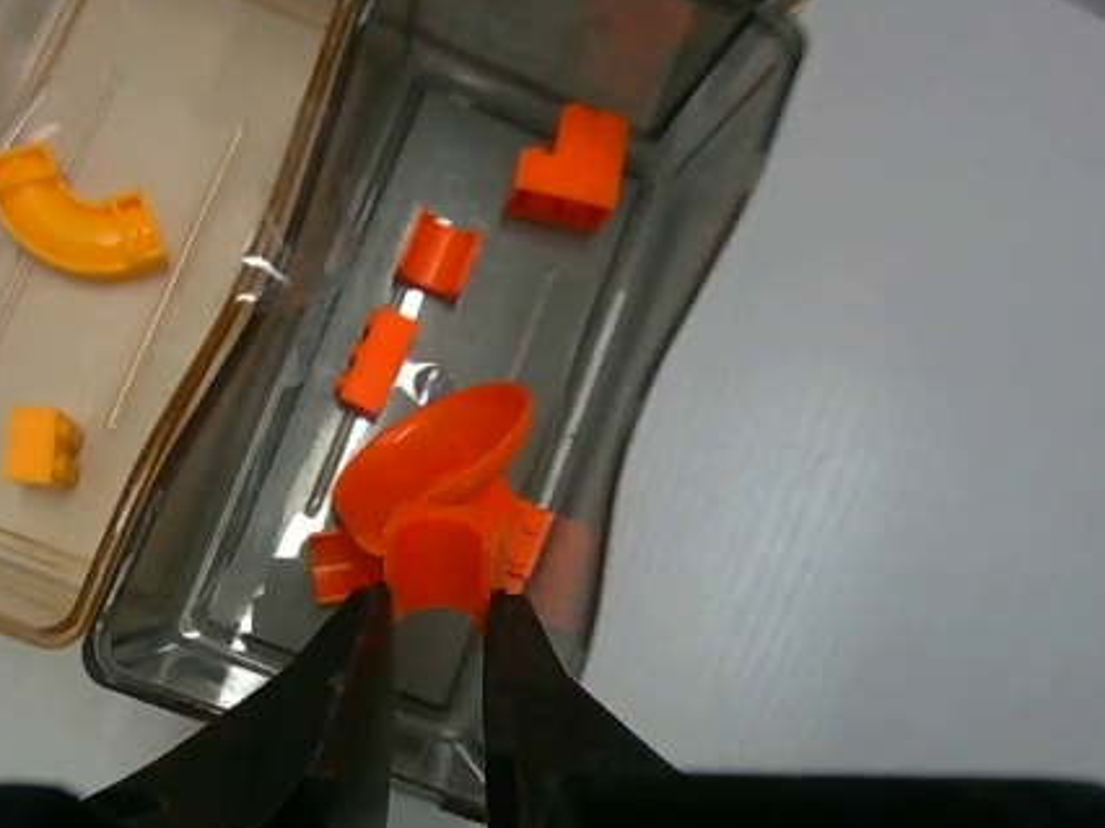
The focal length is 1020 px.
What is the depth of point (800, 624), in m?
0.248
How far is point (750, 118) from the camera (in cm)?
19.7
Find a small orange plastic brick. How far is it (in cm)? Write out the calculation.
Location: (380, 354)
Edge pixels: (354, 409), (399, 315)
Span in pixels = √((399 − 354)² + (409 − 315)²) = 104 px
Physical span ≈ 2.4 cm
Distance from the camera = focal length × physical span / span in pixels = 1020 × 2.4 / 104 = 23.5 cm
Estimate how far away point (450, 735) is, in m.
0.230
